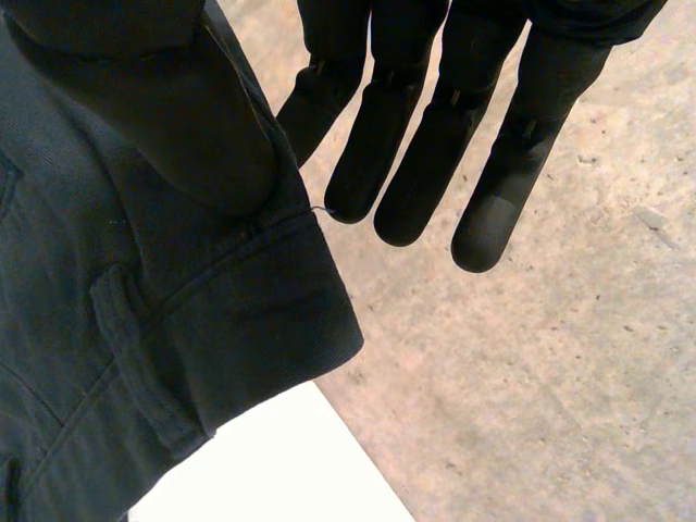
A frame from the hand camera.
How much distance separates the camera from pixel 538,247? 64.2 cm
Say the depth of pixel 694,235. 57.9 cm
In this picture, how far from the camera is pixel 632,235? 60.2 cm
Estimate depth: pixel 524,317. 64.6 cm
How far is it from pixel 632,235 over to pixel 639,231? 1.1 cm
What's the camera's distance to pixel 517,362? 64.8 cm
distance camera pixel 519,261 65.0 cm
